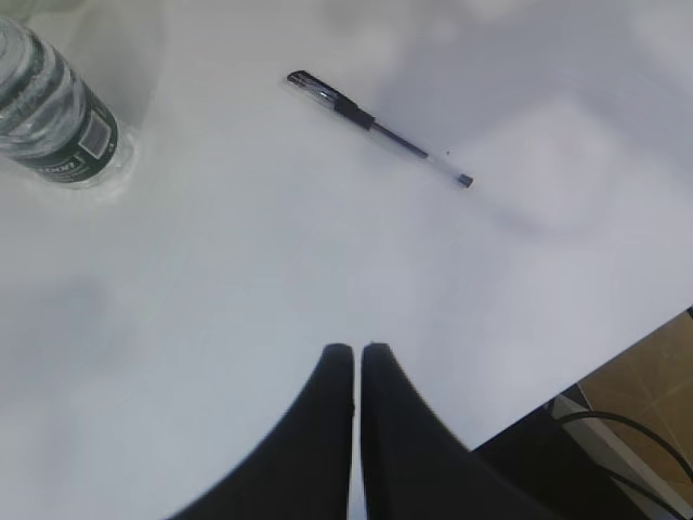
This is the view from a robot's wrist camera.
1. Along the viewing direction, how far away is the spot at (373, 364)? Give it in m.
0.109 metres.
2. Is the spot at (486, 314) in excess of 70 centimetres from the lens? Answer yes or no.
No.
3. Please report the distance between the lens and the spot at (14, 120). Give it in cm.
24.9 centimetres.
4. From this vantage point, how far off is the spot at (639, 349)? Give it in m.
1.005 metres.
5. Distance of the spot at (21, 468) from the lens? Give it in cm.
33.2 centimetres.
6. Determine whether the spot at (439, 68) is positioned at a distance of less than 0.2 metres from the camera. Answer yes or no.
No.
